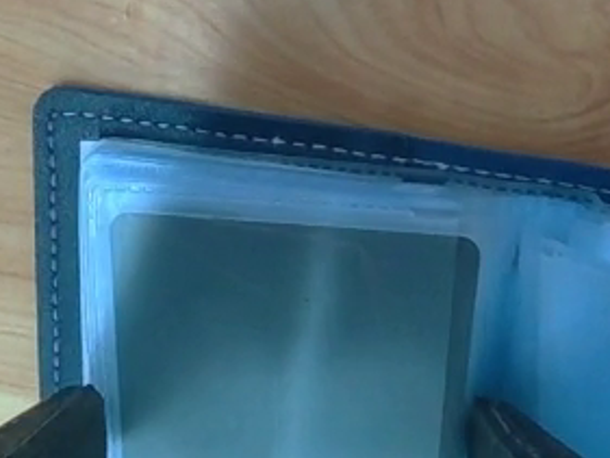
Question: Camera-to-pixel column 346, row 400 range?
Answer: Around 140 mm.

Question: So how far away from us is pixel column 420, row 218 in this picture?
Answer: I'd say 130 mm.

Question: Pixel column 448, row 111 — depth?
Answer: Around 135 mm.

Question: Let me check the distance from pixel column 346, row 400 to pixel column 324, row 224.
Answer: They're about 28 mm apart.

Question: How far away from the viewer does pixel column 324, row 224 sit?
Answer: 132 mm.

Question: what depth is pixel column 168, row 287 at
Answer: The depth is 138 mm.

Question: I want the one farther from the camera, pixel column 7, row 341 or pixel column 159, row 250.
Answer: Pixel column 7, row 341.

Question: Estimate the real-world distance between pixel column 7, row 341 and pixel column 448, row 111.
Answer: That's roughly 87 mm.

